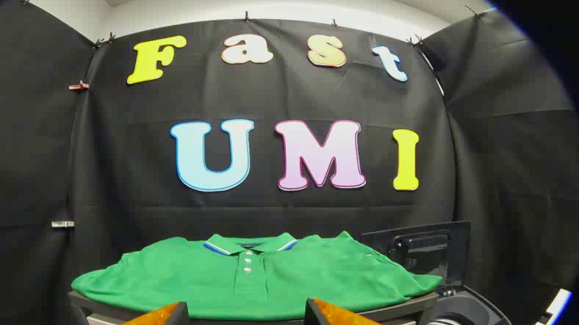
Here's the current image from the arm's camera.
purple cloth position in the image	purple cloth not found
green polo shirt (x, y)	[256, 279]
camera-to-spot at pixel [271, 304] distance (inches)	7
